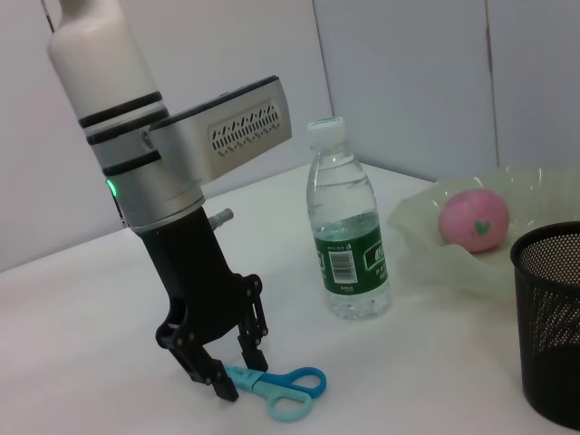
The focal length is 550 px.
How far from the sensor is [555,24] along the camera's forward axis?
0.524 m

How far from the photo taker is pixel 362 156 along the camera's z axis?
0.964m

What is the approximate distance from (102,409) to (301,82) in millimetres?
664

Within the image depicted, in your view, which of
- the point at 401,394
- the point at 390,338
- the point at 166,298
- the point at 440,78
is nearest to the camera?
the point at 401,394

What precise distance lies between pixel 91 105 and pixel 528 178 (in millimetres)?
450

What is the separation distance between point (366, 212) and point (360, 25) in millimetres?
460

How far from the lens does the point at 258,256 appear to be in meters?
0.670

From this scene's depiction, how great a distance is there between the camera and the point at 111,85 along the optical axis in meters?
0.331

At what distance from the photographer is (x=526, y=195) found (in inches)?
23.11

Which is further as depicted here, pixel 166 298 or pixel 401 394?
pixel 166 298

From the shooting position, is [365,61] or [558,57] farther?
[365,61]

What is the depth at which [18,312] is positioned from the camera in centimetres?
66.4

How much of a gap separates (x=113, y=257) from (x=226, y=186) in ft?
0.835

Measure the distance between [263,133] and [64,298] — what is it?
437 millimetres

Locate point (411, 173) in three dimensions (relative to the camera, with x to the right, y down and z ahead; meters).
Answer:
(0.178, -0.070, 0.843)

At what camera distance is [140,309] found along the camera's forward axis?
1.983 ft

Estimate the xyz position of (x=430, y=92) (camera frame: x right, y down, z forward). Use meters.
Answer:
(0.178, -0.167, 0.730)

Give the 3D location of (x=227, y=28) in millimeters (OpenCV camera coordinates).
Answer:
(-109, -302, 877)

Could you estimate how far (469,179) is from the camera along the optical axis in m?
0.608

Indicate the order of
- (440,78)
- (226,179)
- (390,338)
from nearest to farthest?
(390,338)
(440,78)
(226,179)

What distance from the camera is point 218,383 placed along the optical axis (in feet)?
1.330

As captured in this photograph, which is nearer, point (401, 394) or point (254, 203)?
point (401, 394)

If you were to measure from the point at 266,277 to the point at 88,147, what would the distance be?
1.318 feet
